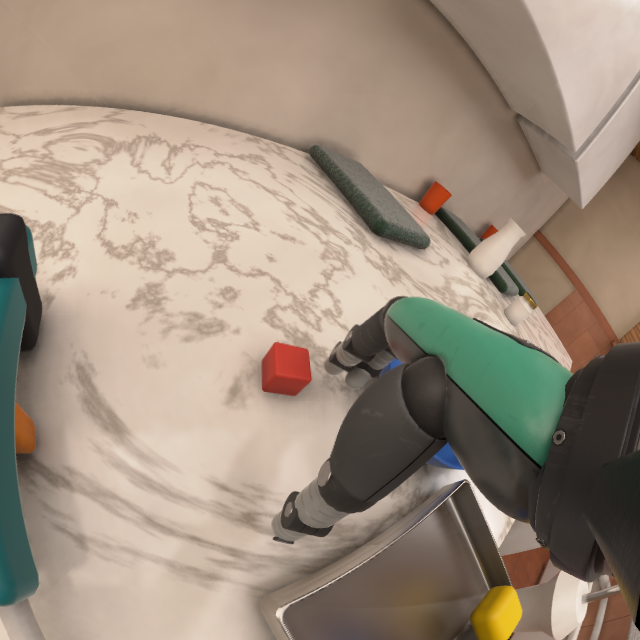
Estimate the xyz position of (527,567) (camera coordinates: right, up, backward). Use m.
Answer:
(1.604, -1.914, -1.224)

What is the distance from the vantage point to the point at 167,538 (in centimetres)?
13.2

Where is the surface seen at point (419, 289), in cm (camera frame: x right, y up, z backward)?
(19.9, 6.1, -55.4)

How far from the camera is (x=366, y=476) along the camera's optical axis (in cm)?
9.7

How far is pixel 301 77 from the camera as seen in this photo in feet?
1.931

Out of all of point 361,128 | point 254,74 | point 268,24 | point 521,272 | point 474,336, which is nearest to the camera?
point 474,336

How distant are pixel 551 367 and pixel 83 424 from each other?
253mm

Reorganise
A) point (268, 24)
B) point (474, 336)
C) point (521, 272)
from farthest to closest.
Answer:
point (521, 272) → point (268, 24) → point (474, 336)

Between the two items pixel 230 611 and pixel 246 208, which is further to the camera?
pixel 246 208

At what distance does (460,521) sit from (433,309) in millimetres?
288

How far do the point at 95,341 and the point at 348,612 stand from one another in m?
0.296

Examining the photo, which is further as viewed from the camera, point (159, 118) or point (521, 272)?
point (521, 272)

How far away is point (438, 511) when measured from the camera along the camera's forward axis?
0.802 ft

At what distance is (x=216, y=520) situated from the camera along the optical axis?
0.158 meters

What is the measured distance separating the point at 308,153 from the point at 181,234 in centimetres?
67.8

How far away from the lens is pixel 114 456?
5.80 inches

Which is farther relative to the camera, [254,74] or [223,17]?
[254,74]

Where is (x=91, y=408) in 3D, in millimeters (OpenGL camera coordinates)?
(-164, -64, -156)

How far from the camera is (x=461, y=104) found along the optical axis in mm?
791

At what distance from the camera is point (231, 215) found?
38.3 centimetres

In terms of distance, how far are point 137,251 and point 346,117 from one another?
788 millimetres

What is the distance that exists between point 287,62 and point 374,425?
83.8cm

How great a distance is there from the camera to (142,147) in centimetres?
38.3
